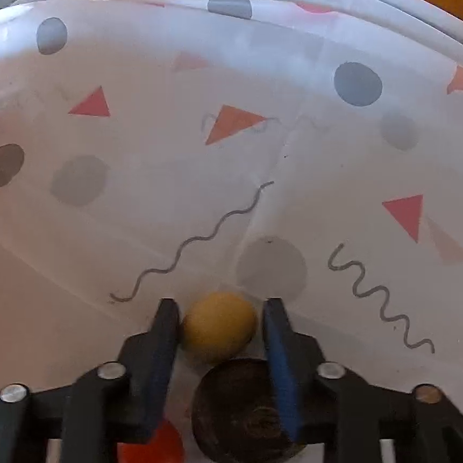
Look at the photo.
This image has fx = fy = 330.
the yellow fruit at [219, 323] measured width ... 23 mm
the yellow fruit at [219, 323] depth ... 107 mm
